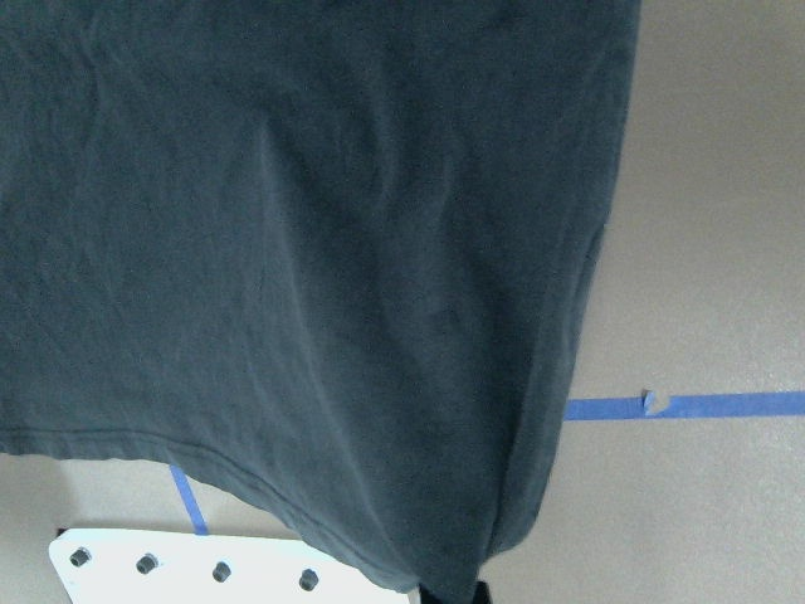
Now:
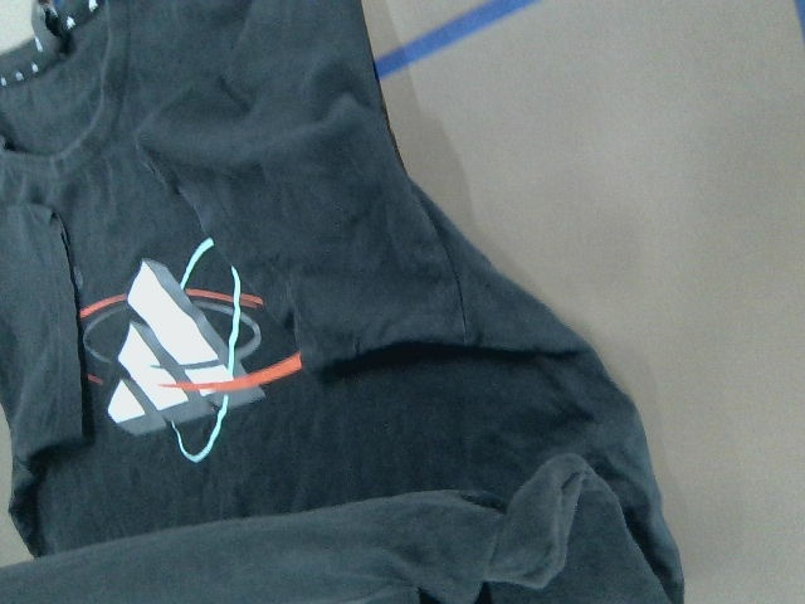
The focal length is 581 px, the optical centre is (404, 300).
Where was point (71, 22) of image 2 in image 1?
out of view
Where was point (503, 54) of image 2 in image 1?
out of view
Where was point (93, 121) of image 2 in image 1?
out of view
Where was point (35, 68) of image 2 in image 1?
out of view
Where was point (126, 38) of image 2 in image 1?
out of view
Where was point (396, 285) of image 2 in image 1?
out of view
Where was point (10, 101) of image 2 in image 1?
out of view
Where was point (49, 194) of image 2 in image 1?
out of view
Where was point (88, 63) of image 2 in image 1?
out of view
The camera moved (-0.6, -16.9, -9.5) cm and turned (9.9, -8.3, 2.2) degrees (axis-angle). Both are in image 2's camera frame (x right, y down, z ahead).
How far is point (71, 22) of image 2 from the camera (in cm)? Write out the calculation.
In image 1: out of view, so can't triangulate
Depth by eye ≈ 39.0 cm
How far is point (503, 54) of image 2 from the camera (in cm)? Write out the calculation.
In image 1: out of view, so can't triangulate
Depth by eye ≈ 26.6 cm
